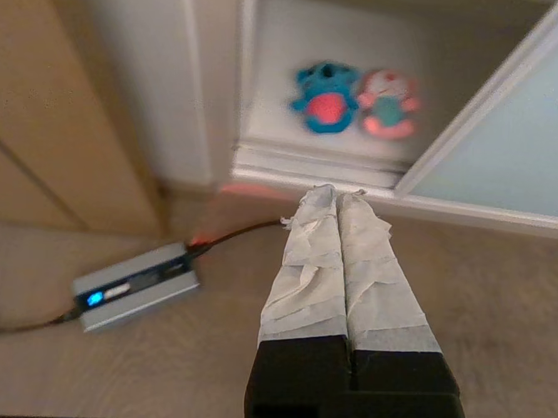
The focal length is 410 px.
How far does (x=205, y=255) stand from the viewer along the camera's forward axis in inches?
35.37

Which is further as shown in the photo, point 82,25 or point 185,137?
point 185,137

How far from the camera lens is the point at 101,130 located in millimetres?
503

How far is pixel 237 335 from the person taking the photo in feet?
2.765

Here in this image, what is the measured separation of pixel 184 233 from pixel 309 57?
53.0cm

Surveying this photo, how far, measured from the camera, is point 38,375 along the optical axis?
0.776 metres

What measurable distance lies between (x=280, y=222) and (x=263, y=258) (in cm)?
9.2

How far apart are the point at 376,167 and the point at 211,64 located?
0.501 meters

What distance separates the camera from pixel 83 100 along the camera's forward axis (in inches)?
17.70

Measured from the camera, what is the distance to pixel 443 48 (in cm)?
108.2

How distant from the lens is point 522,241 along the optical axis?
3.275ft

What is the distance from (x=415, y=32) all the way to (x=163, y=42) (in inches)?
31.68

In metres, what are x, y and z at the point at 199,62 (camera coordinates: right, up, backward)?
(-0.108, 0.201, -0.565)

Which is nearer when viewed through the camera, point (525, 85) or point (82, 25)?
point (82, 25)

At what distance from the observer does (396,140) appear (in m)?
0.960

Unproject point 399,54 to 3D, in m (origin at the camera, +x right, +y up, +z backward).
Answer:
(0.313, 0.401, -1.056)

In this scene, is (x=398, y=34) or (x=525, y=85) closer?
(x=525, y=85)

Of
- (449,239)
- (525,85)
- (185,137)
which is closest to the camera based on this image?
(525,85)

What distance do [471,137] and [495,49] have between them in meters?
0.580

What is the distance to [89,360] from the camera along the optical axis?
31.31 inches

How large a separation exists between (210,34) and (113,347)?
622mm

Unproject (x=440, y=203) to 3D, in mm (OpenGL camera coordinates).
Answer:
(373, 13, -931)

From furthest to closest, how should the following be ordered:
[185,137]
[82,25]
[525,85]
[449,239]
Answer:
[449,239] → [185,137] → [525,85] → [82,25]
